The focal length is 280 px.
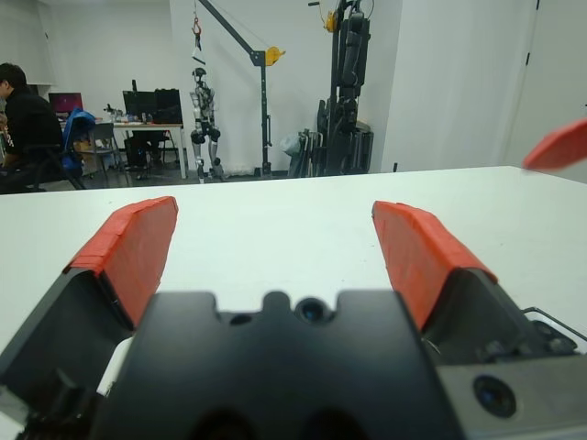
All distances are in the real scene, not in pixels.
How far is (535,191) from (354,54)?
4.987 feet

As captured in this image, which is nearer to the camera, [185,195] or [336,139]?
[185,195]

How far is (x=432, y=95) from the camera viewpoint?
9.267ft

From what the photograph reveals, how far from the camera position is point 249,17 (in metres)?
2.88

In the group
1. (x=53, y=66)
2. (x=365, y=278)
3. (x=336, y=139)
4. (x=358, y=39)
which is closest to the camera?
(x=365, y=278)

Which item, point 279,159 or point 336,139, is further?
point 279,159

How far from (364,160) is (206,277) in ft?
11.77

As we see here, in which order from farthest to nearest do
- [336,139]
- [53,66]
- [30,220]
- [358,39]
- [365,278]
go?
[53,66] → [336,139] → [358,39] → [30,220] → [365,278]

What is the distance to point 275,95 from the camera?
3230mm

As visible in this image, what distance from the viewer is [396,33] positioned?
265.8cm

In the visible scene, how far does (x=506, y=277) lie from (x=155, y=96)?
141.99 inches

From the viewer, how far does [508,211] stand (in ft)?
1.62

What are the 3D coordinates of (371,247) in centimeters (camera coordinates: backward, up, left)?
(-36.4, -2.2, -12.5)

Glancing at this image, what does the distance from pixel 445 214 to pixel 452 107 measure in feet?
10.22

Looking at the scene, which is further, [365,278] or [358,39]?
[358,39]

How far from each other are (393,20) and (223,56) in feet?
5.75

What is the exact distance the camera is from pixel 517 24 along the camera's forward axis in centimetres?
252.5

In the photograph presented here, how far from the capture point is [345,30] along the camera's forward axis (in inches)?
67.81

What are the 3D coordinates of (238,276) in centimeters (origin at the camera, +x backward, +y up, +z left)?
(-29.6, -4.9, 4.1)

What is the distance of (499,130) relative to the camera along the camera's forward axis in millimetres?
2931

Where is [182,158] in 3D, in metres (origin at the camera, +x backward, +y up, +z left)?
(-3.382, 0.889, 1.152)

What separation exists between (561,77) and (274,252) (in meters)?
3.48

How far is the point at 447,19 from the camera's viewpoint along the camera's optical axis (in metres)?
2.55
